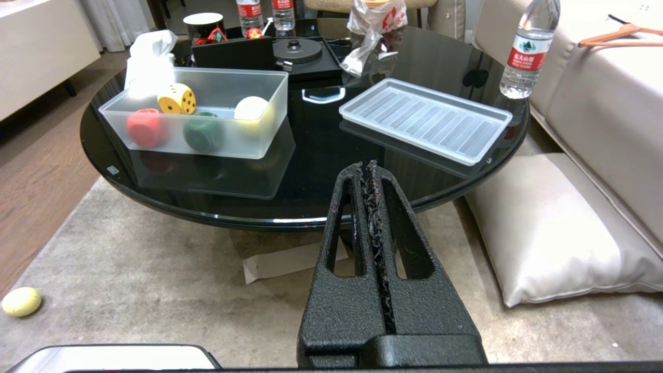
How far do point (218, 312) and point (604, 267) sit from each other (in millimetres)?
869

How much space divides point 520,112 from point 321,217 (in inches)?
17.78

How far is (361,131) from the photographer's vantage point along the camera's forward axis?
59.6 centimetres

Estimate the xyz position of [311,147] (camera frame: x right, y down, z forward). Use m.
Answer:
(-0.039, -0.060, 0.562)

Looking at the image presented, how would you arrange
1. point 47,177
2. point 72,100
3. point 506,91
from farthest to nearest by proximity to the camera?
1. point 72,100
2. point 47,177
3. point 506,91

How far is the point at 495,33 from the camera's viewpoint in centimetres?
140.0

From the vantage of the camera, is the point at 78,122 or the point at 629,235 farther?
the point at 78,122

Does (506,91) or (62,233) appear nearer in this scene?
(506,91)

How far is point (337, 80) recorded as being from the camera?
2.469 feet

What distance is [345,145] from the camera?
56.6cm

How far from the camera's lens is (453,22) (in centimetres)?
161.1

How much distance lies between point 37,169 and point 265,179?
1234mm

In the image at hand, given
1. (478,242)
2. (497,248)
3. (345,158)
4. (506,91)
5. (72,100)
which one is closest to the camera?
(345,158)

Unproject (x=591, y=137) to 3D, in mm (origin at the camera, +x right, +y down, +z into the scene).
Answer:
(689, -125, 909)

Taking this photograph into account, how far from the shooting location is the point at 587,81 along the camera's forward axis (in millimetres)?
909

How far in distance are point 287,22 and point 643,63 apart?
3.034 ft

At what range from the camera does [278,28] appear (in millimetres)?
1029

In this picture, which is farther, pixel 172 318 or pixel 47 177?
pixel 47 177

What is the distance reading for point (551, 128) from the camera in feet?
3.538

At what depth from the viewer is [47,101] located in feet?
5.419

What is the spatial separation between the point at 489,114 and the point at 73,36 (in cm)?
192.8

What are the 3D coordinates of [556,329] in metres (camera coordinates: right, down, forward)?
(0.491, 0.325, 0.748)

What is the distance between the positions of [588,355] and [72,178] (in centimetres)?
159.1
